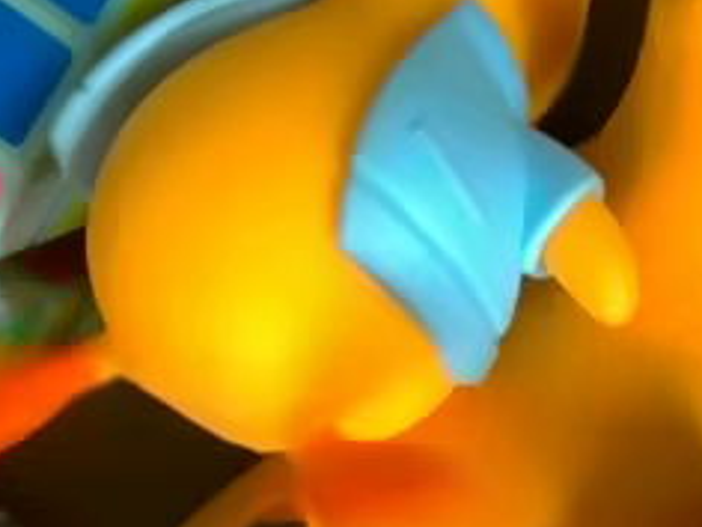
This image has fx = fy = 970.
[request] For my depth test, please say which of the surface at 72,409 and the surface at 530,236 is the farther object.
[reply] the surface at 72,409
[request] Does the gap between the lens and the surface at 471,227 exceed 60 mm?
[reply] yes
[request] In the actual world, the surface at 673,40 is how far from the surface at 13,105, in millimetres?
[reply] 84 mm
